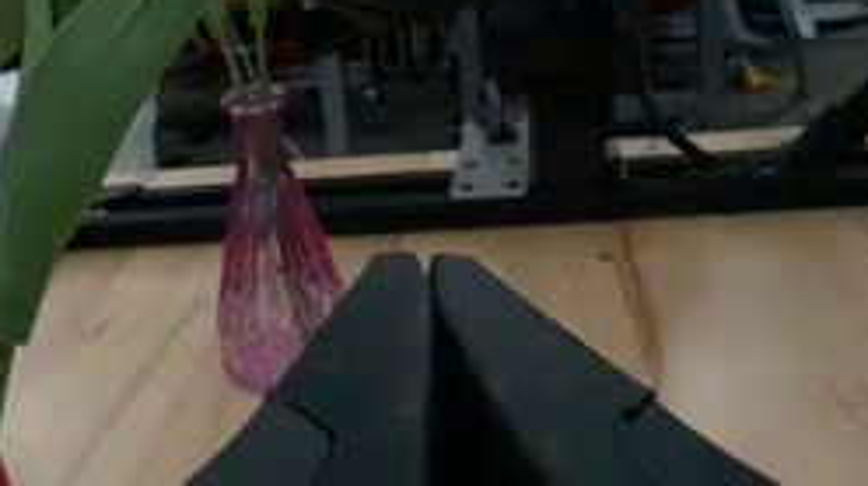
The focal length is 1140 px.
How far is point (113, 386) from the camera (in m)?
0.595
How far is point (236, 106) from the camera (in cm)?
55.2
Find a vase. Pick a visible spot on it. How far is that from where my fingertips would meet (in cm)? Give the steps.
Where the fingertips would meet: at (445, 317), depth ~ 11.0 cm
Vase: at (281, 277), depth ~ 56.7 cm
Ahead = object depth - fingertip depth = 56.7 - 11.0 = 45.7 cm
Right of the fingertips ~ -3.9 cm
Down from the fingertips ~ 6.0 cm
Straight-line distance = sqrt(ahead**2 + right**2 + down**2) = sqrt(45.7**2 + (-3.9)**2 + 6.0**2) = 46.3 cm
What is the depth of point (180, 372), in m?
0.600
